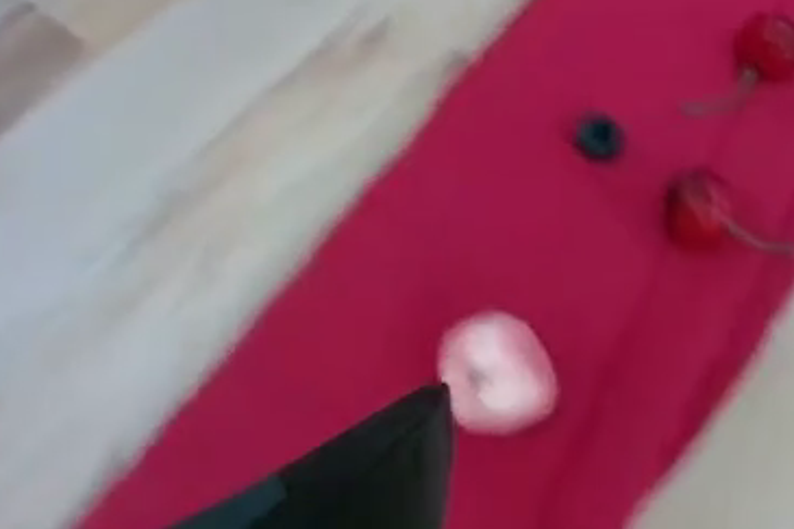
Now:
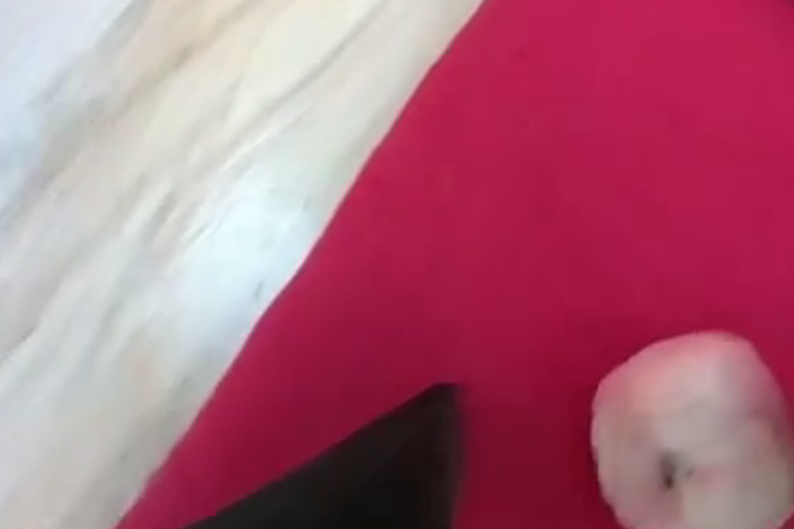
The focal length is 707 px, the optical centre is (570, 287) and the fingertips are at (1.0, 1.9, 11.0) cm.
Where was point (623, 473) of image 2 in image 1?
[455, 383]
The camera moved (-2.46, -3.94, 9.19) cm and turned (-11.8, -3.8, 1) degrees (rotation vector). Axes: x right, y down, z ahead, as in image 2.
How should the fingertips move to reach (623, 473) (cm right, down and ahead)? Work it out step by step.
Same point in image 1: (455, 383)
Lens distortion: small
With the camera's turn undone = (455, 383) rotated by (11.8, 3.8, -1) degrees = (504, 238)
Shift in y = 238 − 473 = -235 px
Pixels from centre = 238 − 287 = -49 px
Depth = (focal length × move down − pixels from centre × move ahead) / shift = (707 × (-3.94) − (-49) × 9.19) / (-235) = (-2785.58 − (-450.31)) / (-235) = -2335.27 / (-235) = 9.9 cm
Right of the camera = (x − centre x) × depth / focal length = (623 − 570) × 9.9 / 707 = 0.7 cm
Down from the camera = (y − centre y) × depth / focal length = (473 − 287) × 9.9 / 707 = 2.6 cm
From the fingertips = (right, down, depth) − fingertips = (0.7, 2.6, 9.9) − (1.0, 1.9, 11.0) = (-0.3, 0.7, -1.1) cm
Would the fingertips close on that exact spot? yes
